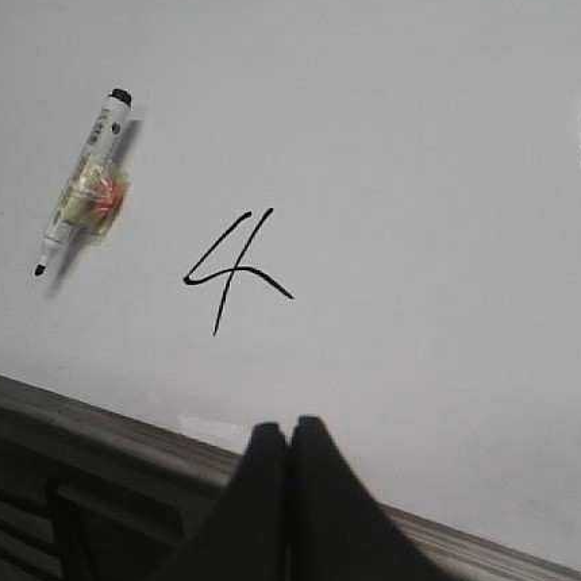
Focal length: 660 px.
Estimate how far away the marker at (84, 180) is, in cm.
44.0
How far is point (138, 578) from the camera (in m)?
0.483
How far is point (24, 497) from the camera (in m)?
0.523
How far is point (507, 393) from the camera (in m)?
0.281
